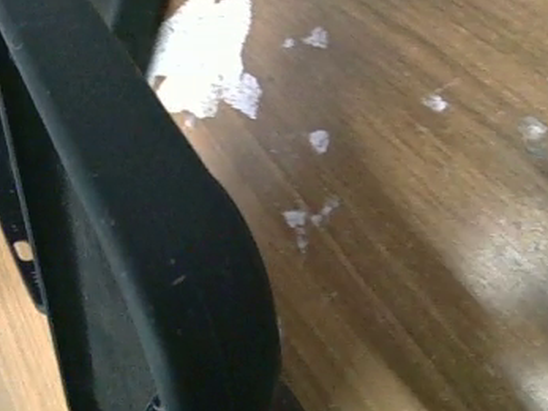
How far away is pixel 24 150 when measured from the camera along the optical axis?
10.8cm

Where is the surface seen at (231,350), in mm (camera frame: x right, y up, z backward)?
(-4, -13, -54)

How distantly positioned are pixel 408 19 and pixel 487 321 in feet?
0.151

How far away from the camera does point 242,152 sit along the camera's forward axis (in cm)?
12.9

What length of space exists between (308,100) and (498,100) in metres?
0.036

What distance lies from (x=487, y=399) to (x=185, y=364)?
57 millimetres

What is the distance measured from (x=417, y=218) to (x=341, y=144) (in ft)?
0.064

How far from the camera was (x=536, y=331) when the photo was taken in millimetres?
85

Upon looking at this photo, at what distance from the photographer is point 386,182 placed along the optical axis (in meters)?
0.102

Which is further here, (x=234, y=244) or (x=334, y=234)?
(x=334, y=234)

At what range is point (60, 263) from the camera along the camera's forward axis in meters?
0.123

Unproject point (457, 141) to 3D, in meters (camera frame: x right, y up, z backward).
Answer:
(0.026, 0.009, -0.091)

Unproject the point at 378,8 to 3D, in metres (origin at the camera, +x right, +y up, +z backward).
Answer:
(0.016, 0.031, -0.100)

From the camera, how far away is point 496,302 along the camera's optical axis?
8.9 centimetres

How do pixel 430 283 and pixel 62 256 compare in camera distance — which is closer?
pixel 430 283

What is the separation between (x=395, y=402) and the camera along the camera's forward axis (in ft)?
0.341

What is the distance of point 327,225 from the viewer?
0.112 meters

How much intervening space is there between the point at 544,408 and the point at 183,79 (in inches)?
3.88

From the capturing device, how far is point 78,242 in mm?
116

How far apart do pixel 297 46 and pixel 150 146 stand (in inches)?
2.43

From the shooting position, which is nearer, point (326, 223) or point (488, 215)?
point (488, 215)

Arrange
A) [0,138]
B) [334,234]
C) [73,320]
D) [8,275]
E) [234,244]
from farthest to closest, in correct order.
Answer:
1. [8,275]
2. [0,138]
3. [73,320]
4. [334,234]
5. [234,244]

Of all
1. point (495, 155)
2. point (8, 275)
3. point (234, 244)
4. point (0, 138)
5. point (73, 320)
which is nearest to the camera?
point (234, 244)
